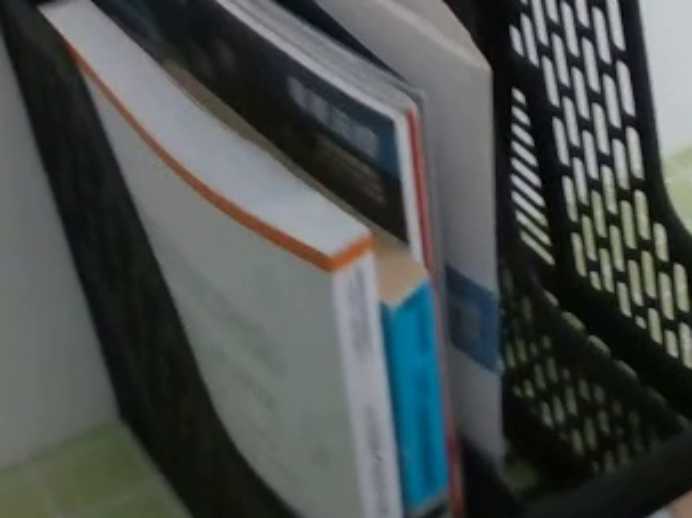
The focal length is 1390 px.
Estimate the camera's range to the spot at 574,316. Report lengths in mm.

749

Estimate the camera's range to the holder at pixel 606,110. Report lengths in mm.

664

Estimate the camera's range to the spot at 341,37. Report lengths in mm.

482

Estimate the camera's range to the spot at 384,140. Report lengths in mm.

432

